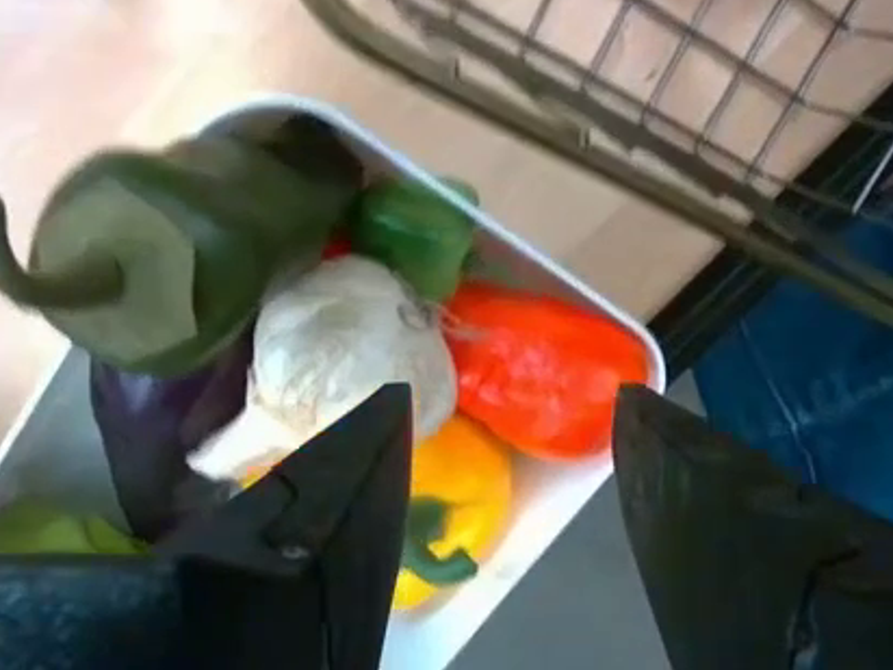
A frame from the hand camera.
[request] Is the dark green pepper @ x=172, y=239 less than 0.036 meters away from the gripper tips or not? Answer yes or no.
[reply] no
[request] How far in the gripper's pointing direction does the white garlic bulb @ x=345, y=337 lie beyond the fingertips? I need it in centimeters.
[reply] Still 3.8 centimeters.
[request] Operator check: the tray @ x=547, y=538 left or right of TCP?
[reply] Confirmed: right.
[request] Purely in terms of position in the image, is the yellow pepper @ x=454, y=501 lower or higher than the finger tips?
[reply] The yellow pepper @ x=454, y=501 is lower in the image.
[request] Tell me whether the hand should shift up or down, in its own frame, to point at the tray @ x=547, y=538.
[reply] It's down in the gripper's frame.
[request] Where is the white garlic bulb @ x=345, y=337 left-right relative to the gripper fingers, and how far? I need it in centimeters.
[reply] Around 2.7 centimeters left.
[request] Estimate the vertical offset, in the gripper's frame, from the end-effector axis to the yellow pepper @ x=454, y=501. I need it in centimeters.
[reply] Shift 6.6 centimeters down.
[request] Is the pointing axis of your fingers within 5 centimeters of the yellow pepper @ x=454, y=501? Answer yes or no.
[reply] no
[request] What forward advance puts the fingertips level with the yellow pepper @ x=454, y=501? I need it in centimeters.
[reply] Around 6.7 centimeters forward.
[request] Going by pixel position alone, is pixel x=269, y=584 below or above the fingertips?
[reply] In the camera image, pixel x=269, y=584 is below the fingertips.
